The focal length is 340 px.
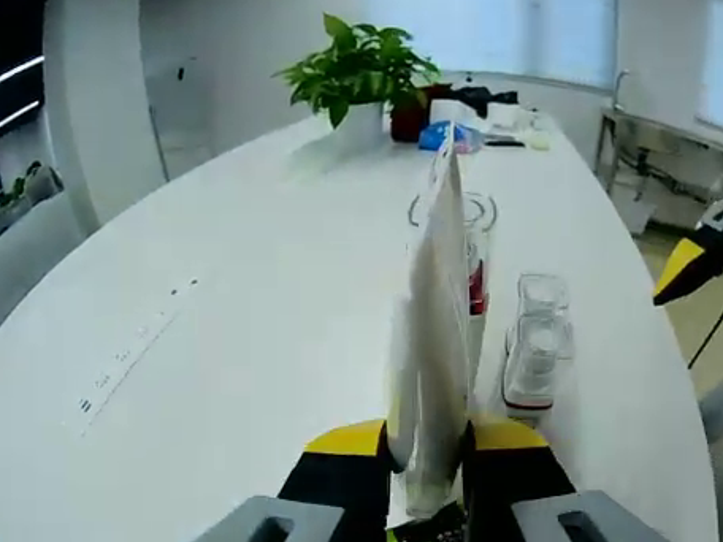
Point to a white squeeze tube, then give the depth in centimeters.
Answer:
(438, 314), 6.9 centimeters

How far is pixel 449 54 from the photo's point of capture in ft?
5.581

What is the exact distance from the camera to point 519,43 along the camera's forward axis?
1.512 m

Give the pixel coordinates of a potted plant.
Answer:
[357,70]

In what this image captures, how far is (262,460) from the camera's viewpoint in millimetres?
216

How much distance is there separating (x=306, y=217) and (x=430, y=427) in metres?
0.490

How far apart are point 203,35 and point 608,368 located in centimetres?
309.5

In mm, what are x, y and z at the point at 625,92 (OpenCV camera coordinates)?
(1556, -1130, 1352)

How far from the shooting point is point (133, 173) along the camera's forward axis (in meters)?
2.193

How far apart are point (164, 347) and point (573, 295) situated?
18.08 inches

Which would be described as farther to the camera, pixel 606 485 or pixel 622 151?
pixel 622 151

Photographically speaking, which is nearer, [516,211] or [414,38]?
[516,211]

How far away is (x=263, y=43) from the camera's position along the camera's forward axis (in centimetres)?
196.1

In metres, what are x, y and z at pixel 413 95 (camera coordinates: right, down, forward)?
(0.122, -0.463, 0.792)

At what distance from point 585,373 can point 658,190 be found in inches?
83.40

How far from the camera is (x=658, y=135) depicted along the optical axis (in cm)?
126.9

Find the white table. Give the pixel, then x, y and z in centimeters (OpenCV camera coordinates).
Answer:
(222, 330), at (-15.2, 6.3, 33.9)

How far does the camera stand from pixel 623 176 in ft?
4.716

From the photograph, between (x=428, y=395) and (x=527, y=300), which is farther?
(x=527, y=300)

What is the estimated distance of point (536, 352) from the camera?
0.424ft
